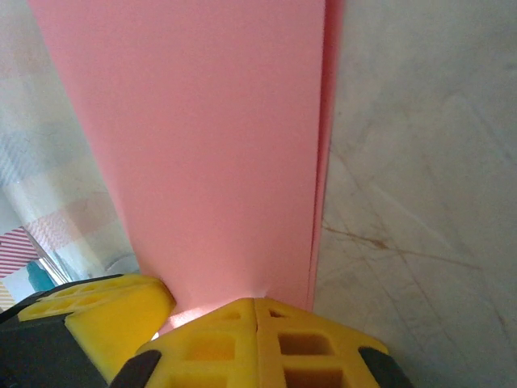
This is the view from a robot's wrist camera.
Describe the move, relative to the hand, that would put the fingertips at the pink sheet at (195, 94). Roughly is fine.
Left by 14 mm, up by 62 mm, forward by 3 mm
